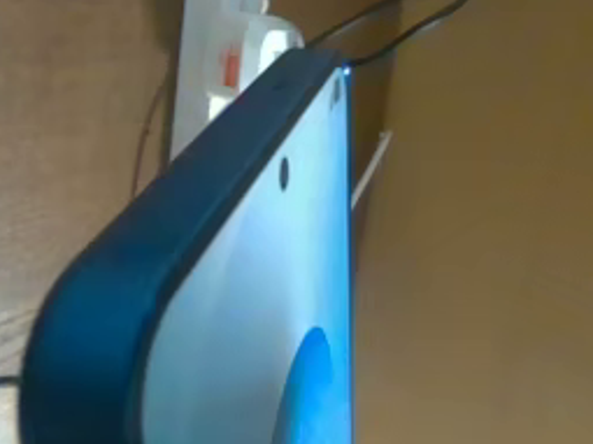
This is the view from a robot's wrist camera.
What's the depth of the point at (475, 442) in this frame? 84.1 centimeters
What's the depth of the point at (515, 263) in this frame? 79.2 centimeters
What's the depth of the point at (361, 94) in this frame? 75.8 centimeters
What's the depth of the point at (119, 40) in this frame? 40.0 centimeters
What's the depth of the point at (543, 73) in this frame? 75.6 centimeters
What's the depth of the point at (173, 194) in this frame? 6.8 centimeters
